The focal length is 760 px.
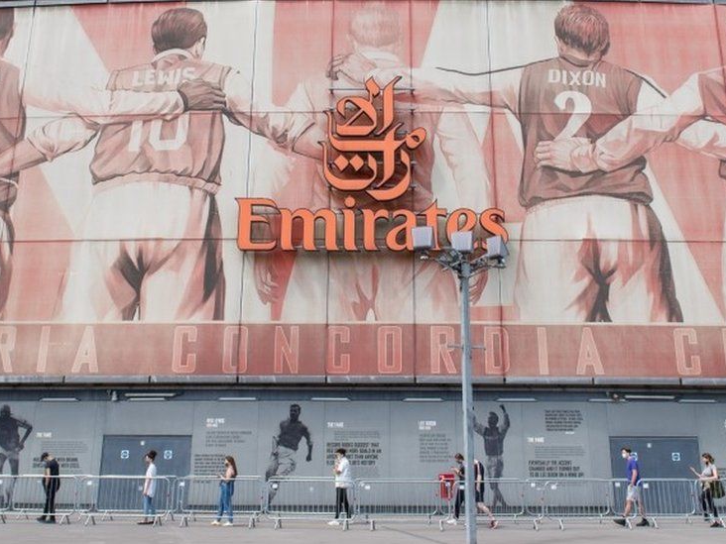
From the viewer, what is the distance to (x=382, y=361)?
23.9m

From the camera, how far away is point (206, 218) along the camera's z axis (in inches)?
996

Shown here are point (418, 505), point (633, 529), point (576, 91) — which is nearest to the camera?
point (633, 529)

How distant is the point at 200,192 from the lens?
25.5 metres

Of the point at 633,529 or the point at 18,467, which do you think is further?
the point at 18,467

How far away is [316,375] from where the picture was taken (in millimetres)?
23767

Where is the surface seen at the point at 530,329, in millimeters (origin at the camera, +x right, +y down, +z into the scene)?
(5358, 1843, 24205)

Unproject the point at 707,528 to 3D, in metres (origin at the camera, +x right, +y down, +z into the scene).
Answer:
(8.32, 6.20, 18.12)

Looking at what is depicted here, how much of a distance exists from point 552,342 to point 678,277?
4785 mm

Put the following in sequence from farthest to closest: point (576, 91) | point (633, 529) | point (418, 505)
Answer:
point (576, 91)
point (418, 505)
point (633, 529)

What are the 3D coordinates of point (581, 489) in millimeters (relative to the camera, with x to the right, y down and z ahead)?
(6471, 6425, 22299)

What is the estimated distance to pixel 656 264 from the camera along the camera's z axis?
2468cm

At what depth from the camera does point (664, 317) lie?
79.6 feet

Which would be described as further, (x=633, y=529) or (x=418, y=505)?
(x=418, y=505)

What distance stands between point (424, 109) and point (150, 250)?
10429 millimetres

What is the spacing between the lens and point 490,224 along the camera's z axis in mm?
24754

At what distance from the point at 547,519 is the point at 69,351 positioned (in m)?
15.4

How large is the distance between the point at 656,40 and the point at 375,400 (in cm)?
1640

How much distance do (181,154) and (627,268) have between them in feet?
50.4

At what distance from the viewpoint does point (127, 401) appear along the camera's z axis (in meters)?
24.3

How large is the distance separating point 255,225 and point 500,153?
8.64m

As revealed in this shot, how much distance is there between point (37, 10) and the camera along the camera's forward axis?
92.3ft

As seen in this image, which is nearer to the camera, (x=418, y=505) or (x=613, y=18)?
(x=418, y=505)
